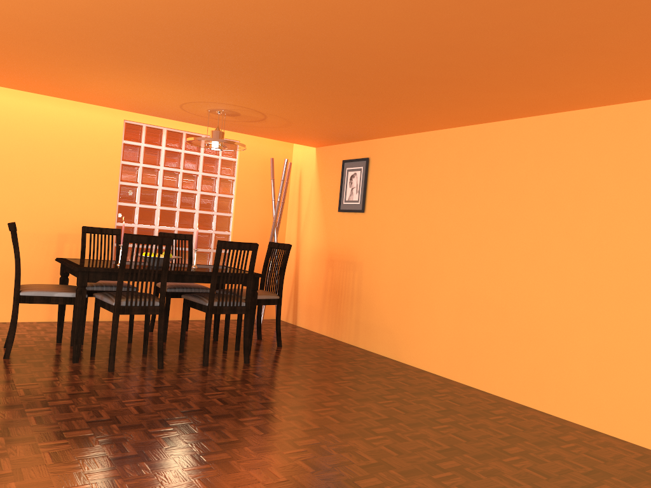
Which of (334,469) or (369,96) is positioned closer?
(334,469)

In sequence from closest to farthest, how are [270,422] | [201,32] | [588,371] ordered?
[201,32] → [270,422] → [588,371]

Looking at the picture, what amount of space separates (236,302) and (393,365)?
1234mm

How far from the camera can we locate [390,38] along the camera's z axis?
2.30 meters

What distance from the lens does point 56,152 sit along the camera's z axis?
449 centimetres

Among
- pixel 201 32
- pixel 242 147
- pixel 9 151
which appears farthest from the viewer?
pixel 9 151

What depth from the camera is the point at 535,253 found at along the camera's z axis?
331cm

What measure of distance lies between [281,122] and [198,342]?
1.78 metres

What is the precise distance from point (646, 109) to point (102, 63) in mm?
2854

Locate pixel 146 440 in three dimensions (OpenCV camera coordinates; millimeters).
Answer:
(-725, 794, 2283)

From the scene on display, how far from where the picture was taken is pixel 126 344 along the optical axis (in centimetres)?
397

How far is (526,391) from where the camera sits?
3.31m

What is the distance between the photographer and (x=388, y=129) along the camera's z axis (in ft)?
13.7

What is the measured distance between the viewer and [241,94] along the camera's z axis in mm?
3488

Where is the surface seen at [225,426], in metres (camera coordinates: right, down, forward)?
(-0.45, 0.82, 2.52)

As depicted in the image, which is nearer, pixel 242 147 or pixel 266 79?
pixel 266 79

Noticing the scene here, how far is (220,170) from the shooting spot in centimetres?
530

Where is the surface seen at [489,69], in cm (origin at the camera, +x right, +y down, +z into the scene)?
(75, -80, 258)

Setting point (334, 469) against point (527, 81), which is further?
point (527, 81)

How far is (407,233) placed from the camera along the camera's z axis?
4231 millimetres

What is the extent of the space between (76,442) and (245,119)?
2.74 metres

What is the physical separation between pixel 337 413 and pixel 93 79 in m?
2.46

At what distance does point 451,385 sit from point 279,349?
1.32 metres
